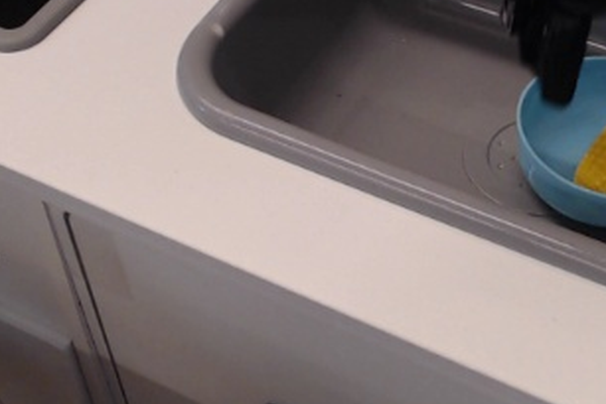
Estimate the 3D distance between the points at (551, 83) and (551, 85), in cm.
0.1
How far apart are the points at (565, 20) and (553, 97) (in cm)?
4.0
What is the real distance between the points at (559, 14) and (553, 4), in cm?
0.4
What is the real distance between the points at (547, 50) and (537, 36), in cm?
0.7
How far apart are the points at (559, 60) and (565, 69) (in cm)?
0.7
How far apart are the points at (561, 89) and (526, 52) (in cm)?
2.3
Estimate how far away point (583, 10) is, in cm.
40.2
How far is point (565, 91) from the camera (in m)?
0.426
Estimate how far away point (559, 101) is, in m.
0.430
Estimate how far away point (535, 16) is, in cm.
40.1
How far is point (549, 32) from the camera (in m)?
0.398
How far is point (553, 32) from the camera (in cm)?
39.7
